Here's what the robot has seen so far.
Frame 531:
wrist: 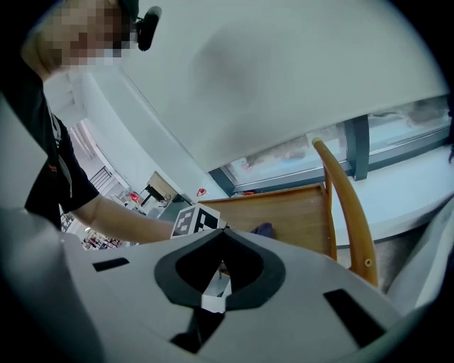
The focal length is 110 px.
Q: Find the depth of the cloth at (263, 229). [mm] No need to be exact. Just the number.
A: 266
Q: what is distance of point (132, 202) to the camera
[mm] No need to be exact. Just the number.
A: 1473
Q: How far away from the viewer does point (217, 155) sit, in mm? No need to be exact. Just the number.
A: 622
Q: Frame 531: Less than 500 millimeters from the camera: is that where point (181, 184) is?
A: no
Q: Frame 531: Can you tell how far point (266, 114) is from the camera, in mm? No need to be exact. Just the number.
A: 363
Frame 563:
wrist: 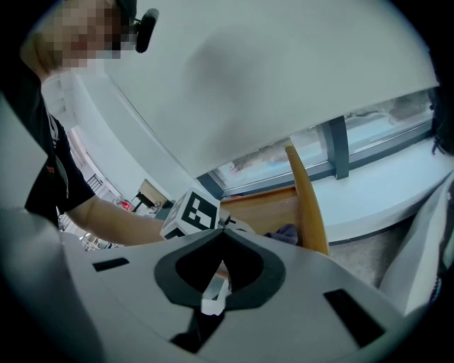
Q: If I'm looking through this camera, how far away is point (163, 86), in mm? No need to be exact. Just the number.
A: 408
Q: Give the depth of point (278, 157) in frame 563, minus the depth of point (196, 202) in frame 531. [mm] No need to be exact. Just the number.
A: 108
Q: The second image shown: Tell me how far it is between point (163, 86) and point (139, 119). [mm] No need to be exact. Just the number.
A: 343
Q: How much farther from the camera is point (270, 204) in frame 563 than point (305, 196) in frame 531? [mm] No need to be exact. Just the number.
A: 57
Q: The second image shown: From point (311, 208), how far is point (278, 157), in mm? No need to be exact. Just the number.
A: 801
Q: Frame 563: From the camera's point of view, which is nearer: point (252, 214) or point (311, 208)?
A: point (311, 208)
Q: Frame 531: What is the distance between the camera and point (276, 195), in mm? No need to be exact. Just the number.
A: 363
